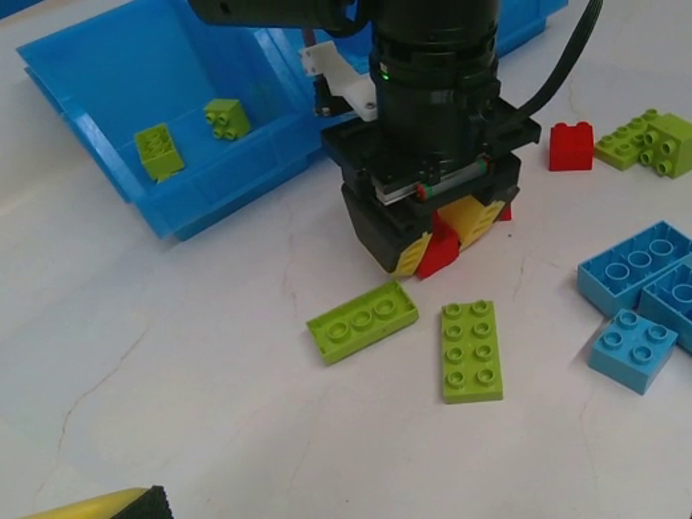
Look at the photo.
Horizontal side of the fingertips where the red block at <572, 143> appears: right
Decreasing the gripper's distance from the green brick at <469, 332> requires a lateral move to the right.
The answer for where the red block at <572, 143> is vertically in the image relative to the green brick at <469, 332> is up.
